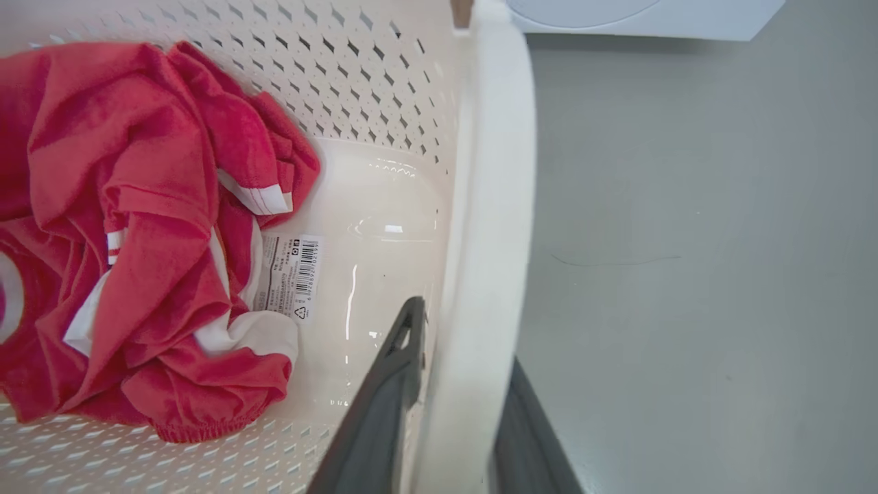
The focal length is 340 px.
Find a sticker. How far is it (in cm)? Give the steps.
Location: (289, 276)
Edge pixels: (266, 273), (317, 281)
Size in pixels = sqrt((317 - 266)^2 + (281 - 273)^2) = 52 px
Physical size ≈ 3.2 cm
Depth = focal length * physical size / size in pixels = 340 * 3.2 / 52 = 20.9 cm
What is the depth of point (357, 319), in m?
0.200
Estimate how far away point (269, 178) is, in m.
0.183
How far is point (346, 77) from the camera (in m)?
0.153
